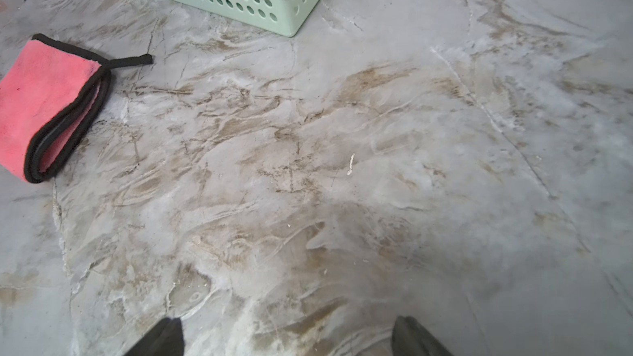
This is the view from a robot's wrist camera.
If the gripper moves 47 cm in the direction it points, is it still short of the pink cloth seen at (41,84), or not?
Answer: No
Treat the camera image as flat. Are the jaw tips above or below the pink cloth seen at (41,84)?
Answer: Below
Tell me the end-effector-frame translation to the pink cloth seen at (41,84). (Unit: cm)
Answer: Left 29.4 cm, up 3.4 cm, forward 26.6 cm
